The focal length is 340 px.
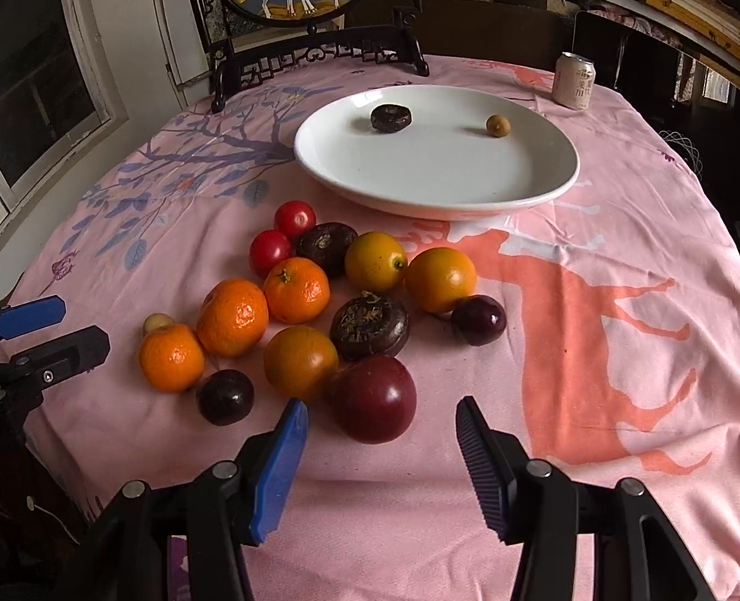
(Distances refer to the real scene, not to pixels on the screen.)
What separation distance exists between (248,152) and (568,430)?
39.3cm

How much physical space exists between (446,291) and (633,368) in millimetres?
123

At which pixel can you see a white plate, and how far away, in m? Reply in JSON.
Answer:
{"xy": [438, 183], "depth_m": 0.257}

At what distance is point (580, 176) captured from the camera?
26.2 cm

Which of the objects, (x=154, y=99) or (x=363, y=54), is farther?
(x=154, y=99)

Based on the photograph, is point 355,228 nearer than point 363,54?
Yes

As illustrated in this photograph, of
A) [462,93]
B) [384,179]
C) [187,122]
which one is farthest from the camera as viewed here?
[187,122]

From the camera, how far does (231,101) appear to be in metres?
0.514

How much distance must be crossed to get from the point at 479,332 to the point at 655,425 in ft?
0.398

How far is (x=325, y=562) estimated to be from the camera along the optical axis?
10.5 cm

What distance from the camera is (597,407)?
141 millimetres

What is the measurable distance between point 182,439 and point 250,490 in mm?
114

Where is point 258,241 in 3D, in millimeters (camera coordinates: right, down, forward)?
(-72, -38, 205)

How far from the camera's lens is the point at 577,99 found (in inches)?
14.70

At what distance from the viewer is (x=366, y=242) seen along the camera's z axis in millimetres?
183

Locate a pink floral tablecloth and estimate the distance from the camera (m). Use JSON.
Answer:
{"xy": [606, 226], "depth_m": 0.218}

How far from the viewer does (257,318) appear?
16.7 centimetres

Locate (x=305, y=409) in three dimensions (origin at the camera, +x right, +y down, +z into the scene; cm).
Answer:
(-2.4, 3.9, 11.6)

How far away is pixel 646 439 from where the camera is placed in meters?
0.123
